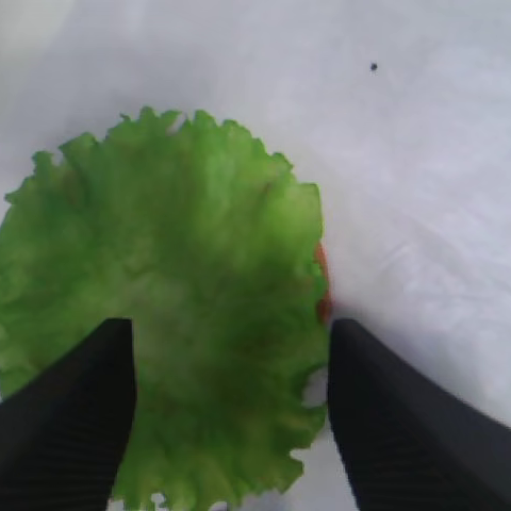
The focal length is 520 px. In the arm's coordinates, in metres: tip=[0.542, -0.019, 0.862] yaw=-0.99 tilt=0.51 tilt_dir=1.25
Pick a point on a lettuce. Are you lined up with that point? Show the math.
Lettuce: pixel (180, 229)
Where the gripper would land: (259, 331)
Error right in the image ≈ -0.024 m
Error up in the image ≈ 0.028 m
Image right, in the arm's axes = (cos(yaw), sin(yaw)) = (cos(-0.99), sin(-0.99)) = (0.549, -0.836)
Image up, in the arm's axes = (-sin(yaw), cos(yaw)) = (0.836, 0.549)
Move = error right · image right + error up · image up = -0.024 · (0.549, -0.836) + 0.028 · (0.836, 0.549) = (0.010, 0.035) m
New position = tip + move = (0.542, -0.019) + (0.010, 0.035) = (0.552, 0.016) m
Distance to move = √(0.010² + 0.035²) = 0.036 m
Lined up (within 0.02 m)? 0.036 ≥ 0.02, so no
